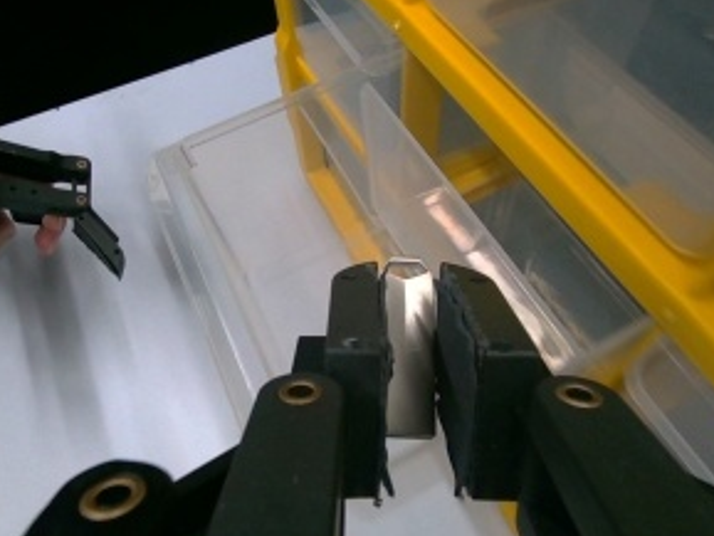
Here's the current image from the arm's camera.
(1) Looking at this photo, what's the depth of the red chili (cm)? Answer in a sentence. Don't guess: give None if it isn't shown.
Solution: None
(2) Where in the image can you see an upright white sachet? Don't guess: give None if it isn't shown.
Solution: None
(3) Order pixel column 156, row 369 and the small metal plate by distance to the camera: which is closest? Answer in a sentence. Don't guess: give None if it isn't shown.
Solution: Pretty sure it's the small metal plate.
